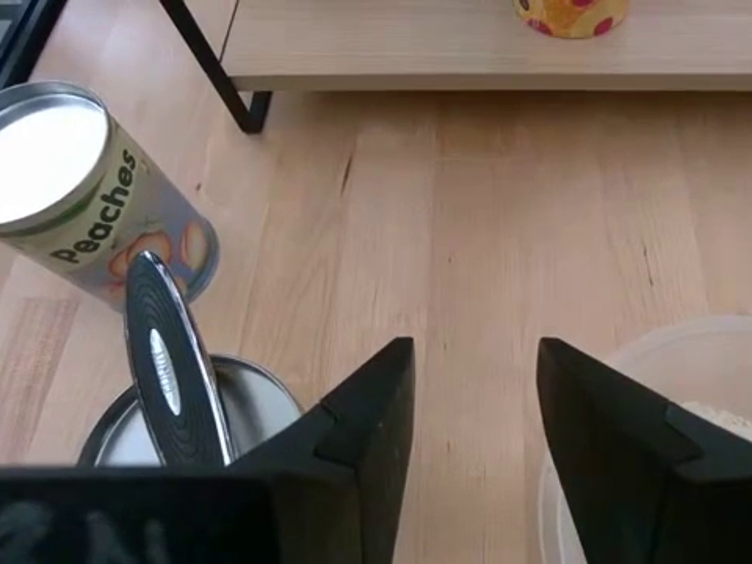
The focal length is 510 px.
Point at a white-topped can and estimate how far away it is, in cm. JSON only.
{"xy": [69, 198], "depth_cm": 18.3}
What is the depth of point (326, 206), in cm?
28.6
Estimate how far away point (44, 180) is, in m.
0.186
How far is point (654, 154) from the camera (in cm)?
28.9
